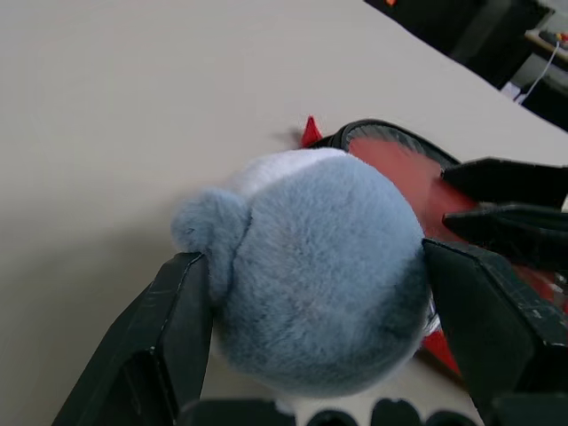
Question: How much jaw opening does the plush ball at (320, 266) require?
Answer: 6.4 cm

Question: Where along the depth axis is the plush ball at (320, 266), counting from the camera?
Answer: 8.6 cm

